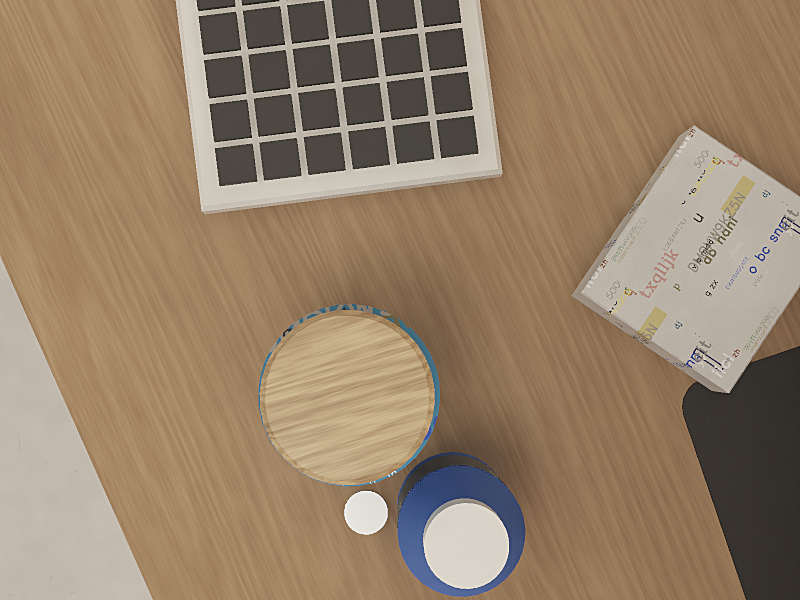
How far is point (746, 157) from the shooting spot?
1.709 feet

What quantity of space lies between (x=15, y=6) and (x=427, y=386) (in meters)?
0.273

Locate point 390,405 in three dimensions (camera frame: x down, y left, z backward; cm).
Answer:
(3.4, 0.3, -38.6)

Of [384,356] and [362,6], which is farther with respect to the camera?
[362,6]

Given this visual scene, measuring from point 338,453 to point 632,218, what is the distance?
178 mm

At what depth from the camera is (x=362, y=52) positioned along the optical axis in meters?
0.504

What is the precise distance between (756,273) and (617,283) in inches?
2.27

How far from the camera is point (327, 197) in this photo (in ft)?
1.681

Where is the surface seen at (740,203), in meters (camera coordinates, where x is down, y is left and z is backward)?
(-0.040, -0.141, -0.491)

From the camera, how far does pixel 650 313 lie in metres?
0.489

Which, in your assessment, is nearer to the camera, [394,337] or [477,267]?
[394,337]

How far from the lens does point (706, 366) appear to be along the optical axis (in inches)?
19.22

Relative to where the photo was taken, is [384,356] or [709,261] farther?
[709,261]

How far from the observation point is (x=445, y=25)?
50.8 centimetres

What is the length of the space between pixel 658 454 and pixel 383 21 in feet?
0.727

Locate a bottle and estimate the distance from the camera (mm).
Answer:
(458, 525), 417 mm

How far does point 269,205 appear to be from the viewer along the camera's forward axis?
1.687ft

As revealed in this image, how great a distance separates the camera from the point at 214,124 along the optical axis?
50.3 cm

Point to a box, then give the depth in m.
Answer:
(701, 261), 0.490 m
